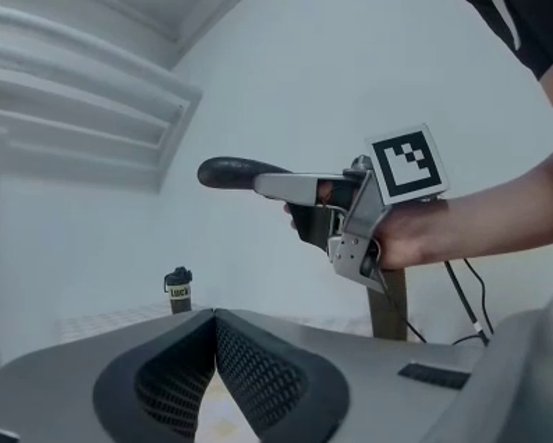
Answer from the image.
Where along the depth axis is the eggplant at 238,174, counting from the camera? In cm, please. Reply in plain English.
That's 25.6 cm.
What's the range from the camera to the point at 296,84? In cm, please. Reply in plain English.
The depth is 72.9 cm.
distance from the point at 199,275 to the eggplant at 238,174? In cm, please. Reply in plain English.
It's about 89.7 cm.
